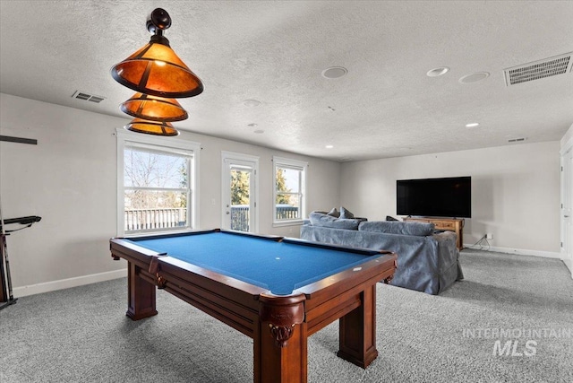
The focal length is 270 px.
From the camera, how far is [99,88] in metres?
3.05

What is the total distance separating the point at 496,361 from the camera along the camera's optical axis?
6.52 ft

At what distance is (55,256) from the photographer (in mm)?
3586

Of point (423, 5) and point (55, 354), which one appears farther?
point (55, 354)

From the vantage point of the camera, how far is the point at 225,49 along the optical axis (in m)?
2.25

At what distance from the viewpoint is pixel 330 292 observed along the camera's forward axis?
141cm

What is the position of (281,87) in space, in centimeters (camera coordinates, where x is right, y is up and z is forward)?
(-5, 113, 299)

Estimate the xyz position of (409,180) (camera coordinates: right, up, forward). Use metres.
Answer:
(3.14, 0.27, 7.00)

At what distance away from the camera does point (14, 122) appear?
333 centimetres

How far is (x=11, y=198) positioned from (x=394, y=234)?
4.82 m

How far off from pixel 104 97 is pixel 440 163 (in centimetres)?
709

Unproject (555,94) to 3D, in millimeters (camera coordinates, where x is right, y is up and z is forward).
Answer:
(3043, 1094, 3104)

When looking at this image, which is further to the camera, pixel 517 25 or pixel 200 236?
pixel 200 236

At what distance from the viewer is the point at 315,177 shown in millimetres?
7898

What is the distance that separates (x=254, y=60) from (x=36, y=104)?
3.06 m

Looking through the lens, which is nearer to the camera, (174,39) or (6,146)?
(174,39)

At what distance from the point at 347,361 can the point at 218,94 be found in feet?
9.63

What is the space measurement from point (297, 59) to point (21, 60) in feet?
8.11

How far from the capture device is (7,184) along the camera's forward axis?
3273 millimetres

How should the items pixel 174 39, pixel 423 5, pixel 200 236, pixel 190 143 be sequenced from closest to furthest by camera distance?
pixel 423 5 < pixel 174 39 < pixel 200 236 < pixel 190 143

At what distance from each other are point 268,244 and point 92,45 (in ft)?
7.31

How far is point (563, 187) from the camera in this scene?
5.03 meters

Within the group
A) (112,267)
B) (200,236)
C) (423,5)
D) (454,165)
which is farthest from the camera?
(454,165)
